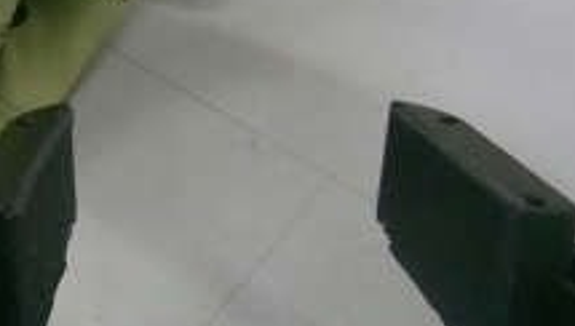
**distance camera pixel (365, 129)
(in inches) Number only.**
7.4

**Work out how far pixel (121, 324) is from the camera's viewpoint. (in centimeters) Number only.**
15.4

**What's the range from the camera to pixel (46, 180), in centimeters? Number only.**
7.8

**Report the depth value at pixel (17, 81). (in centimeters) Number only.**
18.6

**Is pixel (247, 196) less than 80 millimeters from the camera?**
no

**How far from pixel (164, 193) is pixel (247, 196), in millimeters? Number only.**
25

